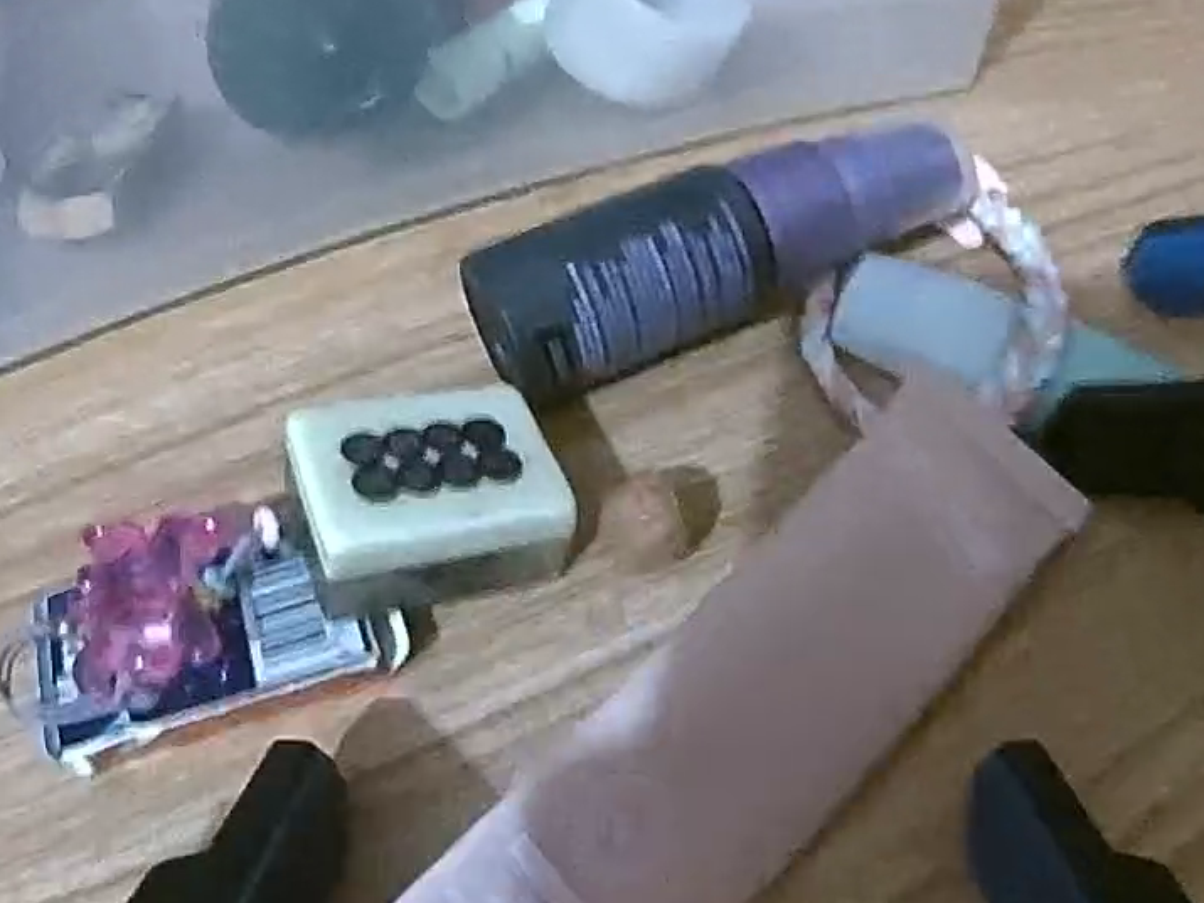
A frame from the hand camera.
> What's the camera's distance to the small dotted eraser-like block, in cm?
13.1
> How much is the width of the small dotted eraser-like block, in cm?
3.5
